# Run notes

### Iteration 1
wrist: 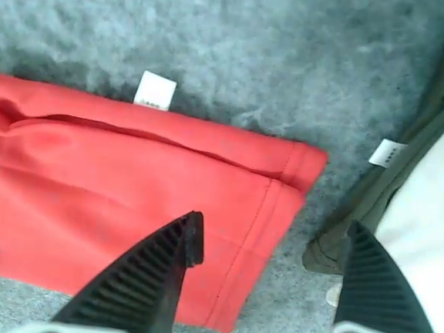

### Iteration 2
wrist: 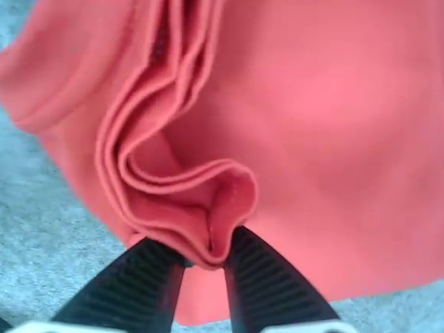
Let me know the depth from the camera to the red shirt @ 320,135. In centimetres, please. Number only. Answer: 12.7
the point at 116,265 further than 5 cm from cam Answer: Yes
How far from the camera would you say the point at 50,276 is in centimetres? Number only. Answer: 20.2
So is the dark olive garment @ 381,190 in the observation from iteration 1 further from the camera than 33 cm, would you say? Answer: No
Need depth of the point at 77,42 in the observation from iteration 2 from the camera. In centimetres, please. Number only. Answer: 9.3
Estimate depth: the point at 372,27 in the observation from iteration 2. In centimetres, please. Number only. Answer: 10.8
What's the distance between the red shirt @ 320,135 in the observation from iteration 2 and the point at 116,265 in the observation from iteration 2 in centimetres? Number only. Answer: 8.2
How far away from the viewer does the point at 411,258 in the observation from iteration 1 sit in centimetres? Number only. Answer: 14.8
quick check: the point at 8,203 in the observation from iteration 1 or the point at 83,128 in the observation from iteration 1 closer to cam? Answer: point at 83,128 in the observation from iteration 1
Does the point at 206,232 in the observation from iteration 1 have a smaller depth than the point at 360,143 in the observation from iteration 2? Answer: No
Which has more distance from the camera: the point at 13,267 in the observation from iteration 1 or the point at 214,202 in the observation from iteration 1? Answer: point at 13,267 in the observation from iteration 1
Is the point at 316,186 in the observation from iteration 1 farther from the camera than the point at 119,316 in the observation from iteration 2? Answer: Yes
